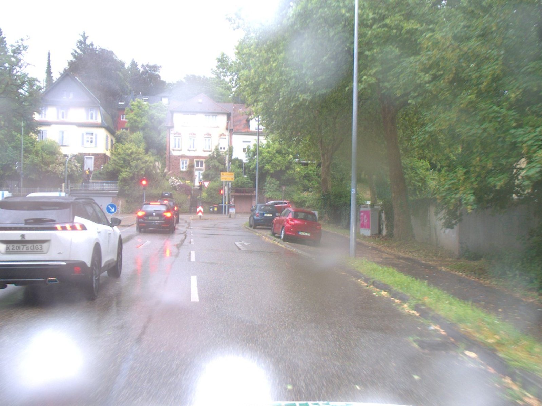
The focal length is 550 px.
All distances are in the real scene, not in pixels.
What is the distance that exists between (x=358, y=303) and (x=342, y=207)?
30.8m

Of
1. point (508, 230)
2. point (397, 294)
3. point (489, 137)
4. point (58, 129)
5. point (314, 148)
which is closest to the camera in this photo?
point (397, 294)

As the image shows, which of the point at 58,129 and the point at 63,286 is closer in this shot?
the point at 63,286

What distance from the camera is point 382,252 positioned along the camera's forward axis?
22.9 metres

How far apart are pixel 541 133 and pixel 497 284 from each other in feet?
16.2

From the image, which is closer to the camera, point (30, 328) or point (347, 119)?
point (30, 328)

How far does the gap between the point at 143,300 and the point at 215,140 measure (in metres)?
71.0

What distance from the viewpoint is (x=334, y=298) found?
940 cm

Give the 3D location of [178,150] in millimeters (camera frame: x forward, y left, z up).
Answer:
(77357, 13023, 7094)

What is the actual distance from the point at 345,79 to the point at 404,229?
23.1 ft

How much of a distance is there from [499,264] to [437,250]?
6930 mm

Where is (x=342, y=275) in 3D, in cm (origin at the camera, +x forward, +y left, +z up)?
(1285, -168, -162)

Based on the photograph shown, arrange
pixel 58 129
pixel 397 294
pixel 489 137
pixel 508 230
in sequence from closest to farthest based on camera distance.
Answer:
pixel 397 294, pixel 489 137, pixel 508 230, pixel 58 129

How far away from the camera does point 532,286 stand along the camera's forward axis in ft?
47.3

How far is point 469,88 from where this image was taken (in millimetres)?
16103

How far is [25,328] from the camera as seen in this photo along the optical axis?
735cm

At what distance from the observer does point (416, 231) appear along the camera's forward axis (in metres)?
26.7

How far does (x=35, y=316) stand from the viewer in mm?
7411

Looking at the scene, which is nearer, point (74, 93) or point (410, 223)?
point (410, 223)

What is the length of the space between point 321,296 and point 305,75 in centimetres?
1276

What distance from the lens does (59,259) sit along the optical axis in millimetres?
7568

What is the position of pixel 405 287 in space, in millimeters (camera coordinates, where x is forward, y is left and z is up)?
(9828, -2435, -1459)

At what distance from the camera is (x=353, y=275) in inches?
501
